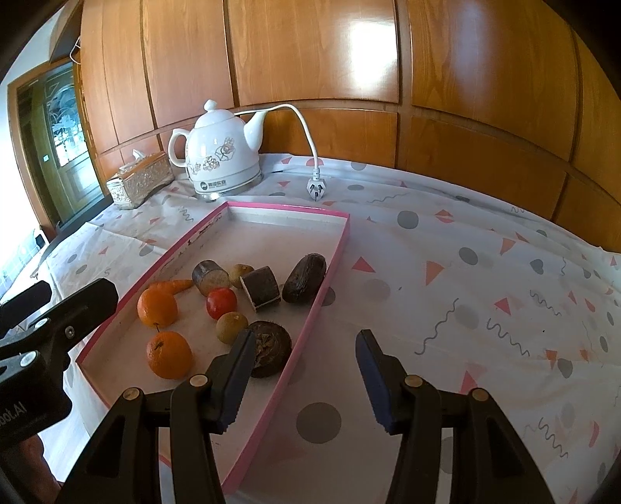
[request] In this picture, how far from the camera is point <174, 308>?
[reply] Around 0.198m.
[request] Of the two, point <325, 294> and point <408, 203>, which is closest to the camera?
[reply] Point <325, 294>.
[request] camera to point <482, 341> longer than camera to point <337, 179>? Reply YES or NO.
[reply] NO.
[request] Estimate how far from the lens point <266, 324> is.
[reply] Around 0.175m.
